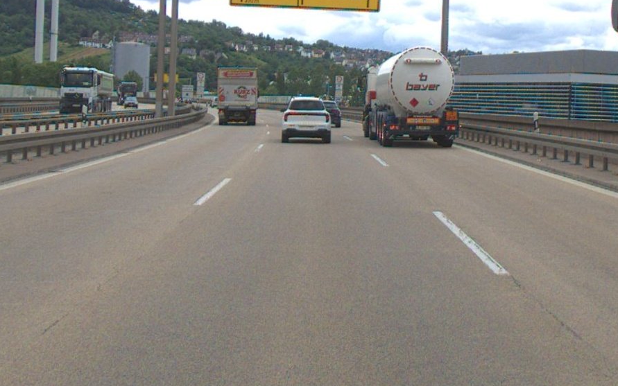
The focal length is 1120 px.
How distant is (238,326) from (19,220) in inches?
287

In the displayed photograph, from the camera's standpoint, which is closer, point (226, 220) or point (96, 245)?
point (96, 245)

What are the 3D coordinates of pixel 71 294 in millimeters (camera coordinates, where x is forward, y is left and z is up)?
(9060, 1887, -764)

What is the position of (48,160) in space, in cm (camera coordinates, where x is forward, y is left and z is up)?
(2646, 608, 74)

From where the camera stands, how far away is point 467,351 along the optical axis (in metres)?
7.25

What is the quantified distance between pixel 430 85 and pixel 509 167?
10576mm

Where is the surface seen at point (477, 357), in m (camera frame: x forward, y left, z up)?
(6.95, -1.04, -0.96)

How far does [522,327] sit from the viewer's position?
788 cm

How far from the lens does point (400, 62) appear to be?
37.7 m

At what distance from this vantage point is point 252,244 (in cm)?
1240

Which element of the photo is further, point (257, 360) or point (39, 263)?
point (39, 263)

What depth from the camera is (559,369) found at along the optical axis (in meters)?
6.63

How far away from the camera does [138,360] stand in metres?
6.90

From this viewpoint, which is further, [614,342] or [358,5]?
[358,5]

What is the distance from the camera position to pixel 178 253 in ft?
38.1

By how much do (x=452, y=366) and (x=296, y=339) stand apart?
4.18ft

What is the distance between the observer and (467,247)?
40.3 feet

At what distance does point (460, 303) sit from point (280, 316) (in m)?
1.50

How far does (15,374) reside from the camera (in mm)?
6506

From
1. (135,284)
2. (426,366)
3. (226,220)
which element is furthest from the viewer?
(226,220)

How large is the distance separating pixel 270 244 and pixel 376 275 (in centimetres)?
231

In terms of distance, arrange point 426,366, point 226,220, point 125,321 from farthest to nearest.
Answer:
point 226,220 > point 125,321 > point 426,366

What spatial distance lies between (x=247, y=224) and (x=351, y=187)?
6.25m
